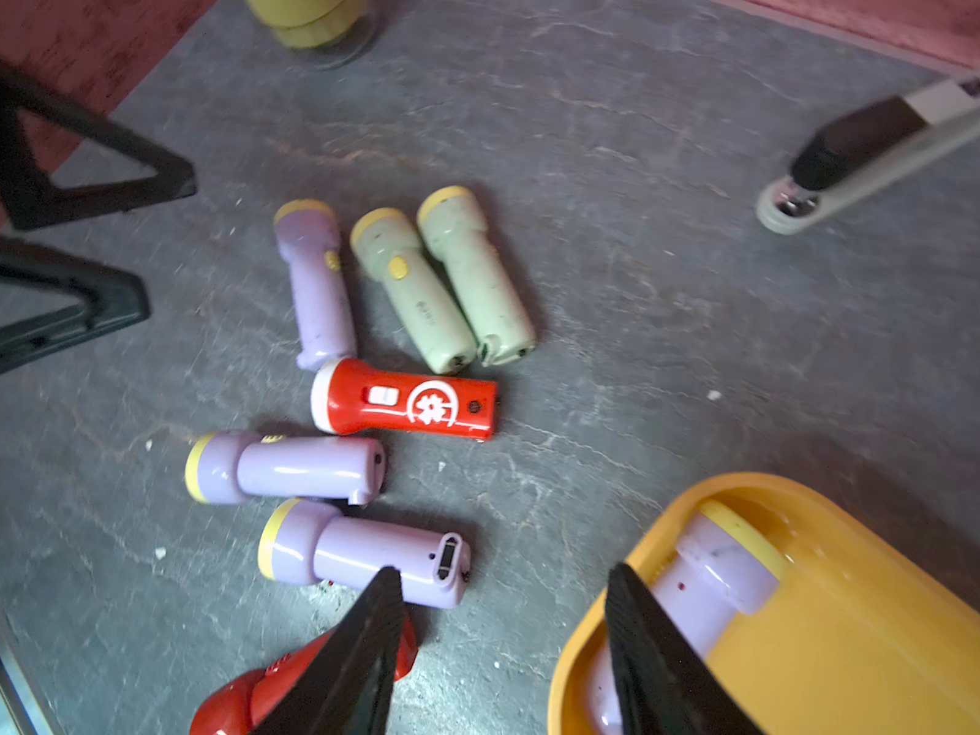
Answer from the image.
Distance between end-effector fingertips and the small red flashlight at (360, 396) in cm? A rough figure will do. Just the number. 19
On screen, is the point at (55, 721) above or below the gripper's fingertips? below
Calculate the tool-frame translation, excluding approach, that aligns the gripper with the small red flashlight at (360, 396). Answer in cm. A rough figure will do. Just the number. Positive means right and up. [-9, -5]
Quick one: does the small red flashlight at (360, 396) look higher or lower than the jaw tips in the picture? higher
